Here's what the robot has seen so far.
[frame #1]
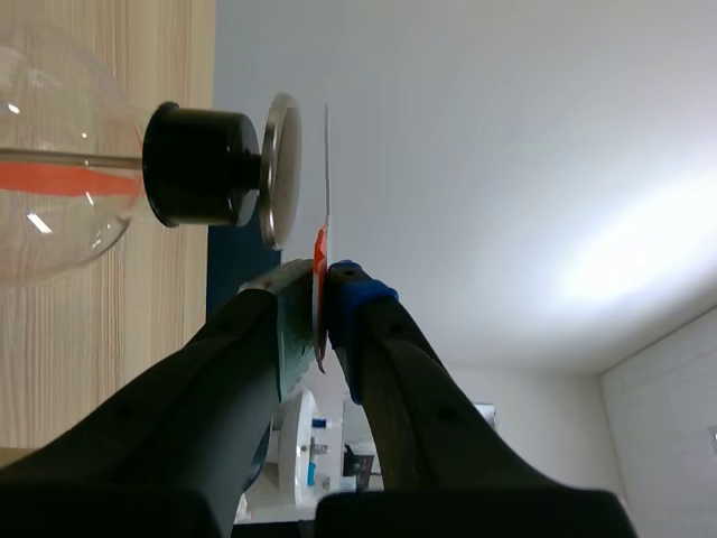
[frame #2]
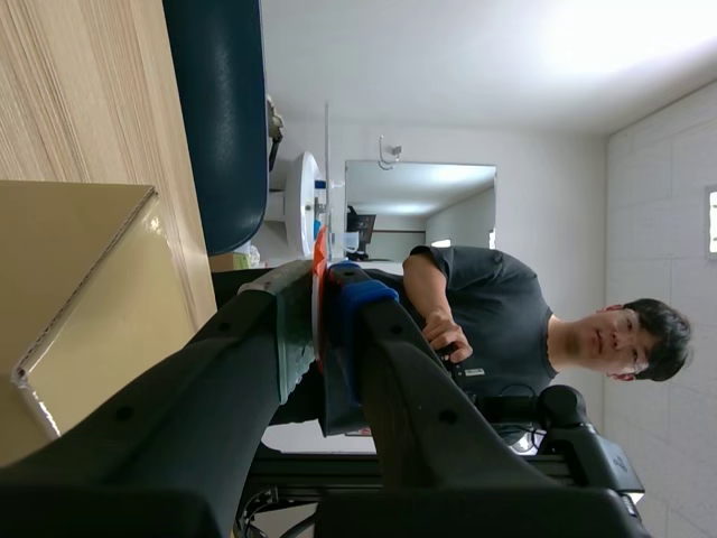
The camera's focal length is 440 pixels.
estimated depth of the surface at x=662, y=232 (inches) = 89.8
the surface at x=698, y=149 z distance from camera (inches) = 81.4
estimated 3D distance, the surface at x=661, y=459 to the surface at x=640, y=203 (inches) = 54.8
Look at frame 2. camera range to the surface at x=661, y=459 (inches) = 90.5
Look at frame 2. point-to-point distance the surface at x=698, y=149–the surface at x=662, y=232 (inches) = 17.2
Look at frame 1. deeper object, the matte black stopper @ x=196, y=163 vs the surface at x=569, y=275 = surface at x=569, y=275
